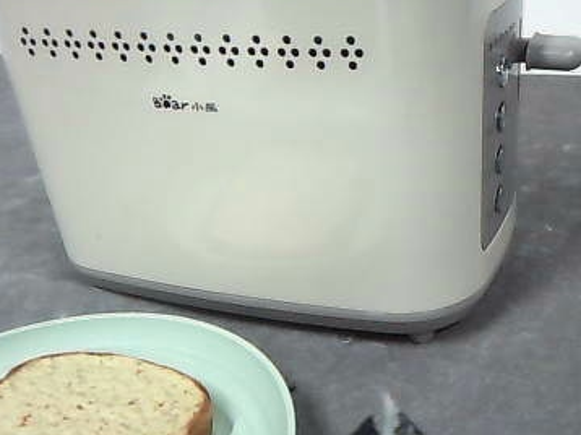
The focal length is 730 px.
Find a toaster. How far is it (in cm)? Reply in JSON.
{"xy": [268, 116], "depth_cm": 31.1}
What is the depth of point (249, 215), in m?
0.343
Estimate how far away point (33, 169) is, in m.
0.597
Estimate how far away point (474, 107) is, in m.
0.314
